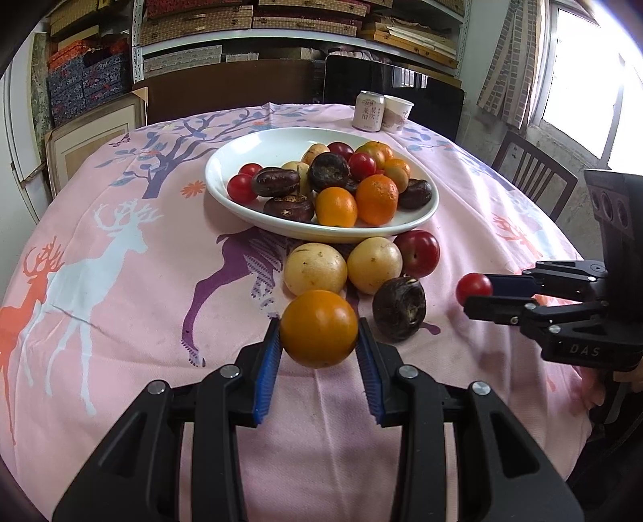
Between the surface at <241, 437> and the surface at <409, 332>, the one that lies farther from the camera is the surface at <409, 332>.
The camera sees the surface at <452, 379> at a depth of 14 centimetres.
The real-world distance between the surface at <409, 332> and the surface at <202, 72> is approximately 129 centimetres.
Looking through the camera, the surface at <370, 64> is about 93 centimetres away.
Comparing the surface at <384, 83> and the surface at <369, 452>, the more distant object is the surface at <384, 83>.
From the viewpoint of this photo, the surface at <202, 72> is 79 centimetres away.
